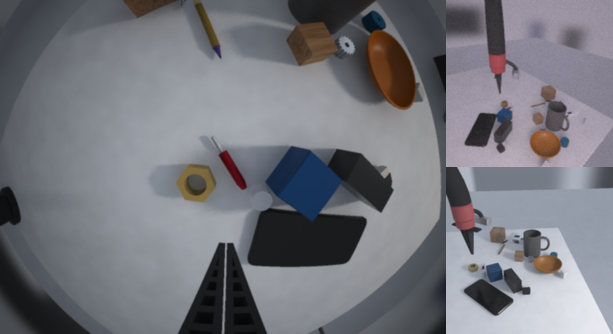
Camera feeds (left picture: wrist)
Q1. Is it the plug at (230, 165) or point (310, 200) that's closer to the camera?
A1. Point (310, 200)

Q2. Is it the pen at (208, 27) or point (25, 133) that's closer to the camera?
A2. The pen at (208, 27)

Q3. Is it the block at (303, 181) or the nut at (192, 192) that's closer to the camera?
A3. The block

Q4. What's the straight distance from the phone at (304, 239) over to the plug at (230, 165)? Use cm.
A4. 12.3 centimetres

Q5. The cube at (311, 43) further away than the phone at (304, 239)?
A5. No

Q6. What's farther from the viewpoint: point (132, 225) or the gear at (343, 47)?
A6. Point (132, 225)

